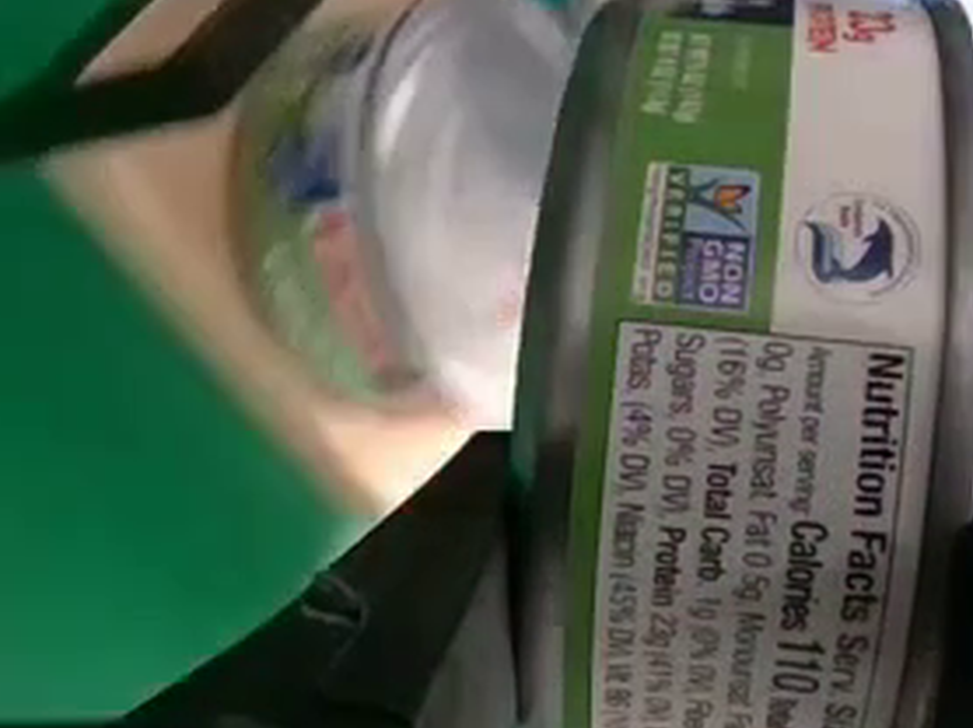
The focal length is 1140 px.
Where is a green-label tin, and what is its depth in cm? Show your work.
Position in the image: (757, 390)
Edge pixels: (521, 379), (935, 426)
Span in pixels = √((935 - 521)² + (426 - 379)²) = 417 px
Physical span ≈ 3.2 cm
Depth = focal length × physical span / span in pixels = 1140 × 3.2 / 417 = 8.7 cm
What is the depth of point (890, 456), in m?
0.09
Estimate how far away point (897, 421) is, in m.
0.09
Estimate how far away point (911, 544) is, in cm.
8.2
